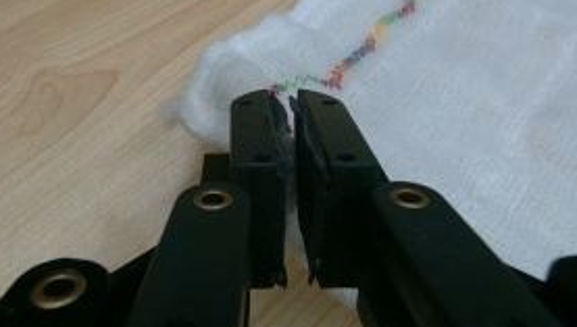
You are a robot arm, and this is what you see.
**which is deeper the point at 21,157 or the point at 369,221**
point at 21,157

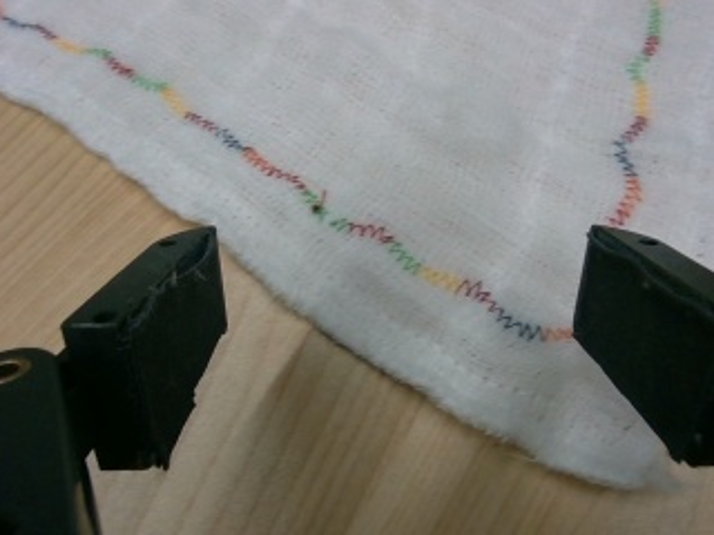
**which is deeper the point at 297,190 or the cloth at 610,473**
point at 297,190

